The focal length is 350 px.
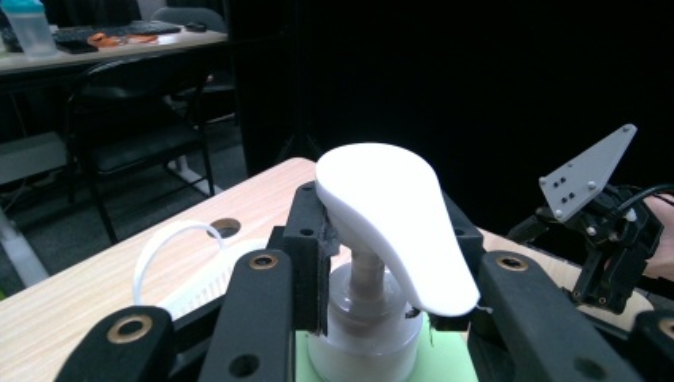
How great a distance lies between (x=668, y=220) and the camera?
0.983 feet

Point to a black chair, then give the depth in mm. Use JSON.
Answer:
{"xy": [135, 120], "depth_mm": 1289}

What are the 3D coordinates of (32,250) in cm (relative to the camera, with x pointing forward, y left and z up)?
(130.0, 115.6, -22.6)

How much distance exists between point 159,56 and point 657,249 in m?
1.117

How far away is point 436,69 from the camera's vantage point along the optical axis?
46.92 inches

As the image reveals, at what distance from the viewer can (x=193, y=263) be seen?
0.456m

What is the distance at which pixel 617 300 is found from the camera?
0.292m

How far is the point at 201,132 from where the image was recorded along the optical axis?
1380 mm

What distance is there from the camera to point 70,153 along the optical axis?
1103 mm

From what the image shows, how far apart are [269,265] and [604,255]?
1.129ft

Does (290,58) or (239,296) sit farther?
(290,58)

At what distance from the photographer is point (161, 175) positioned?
6.019ft

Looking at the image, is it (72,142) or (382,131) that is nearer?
(72,142)

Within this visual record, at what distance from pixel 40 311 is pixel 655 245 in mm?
617

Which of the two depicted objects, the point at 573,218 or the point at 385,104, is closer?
the point at 573,218

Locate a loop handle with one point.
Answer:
(170, 239)

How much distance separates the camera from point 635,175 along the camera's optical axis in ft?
3.256

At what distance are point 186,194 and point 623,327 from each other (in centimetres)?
168.6

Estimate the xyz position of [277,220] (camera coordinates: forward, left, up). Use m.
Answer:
(0.538, 0.093, -0.045)
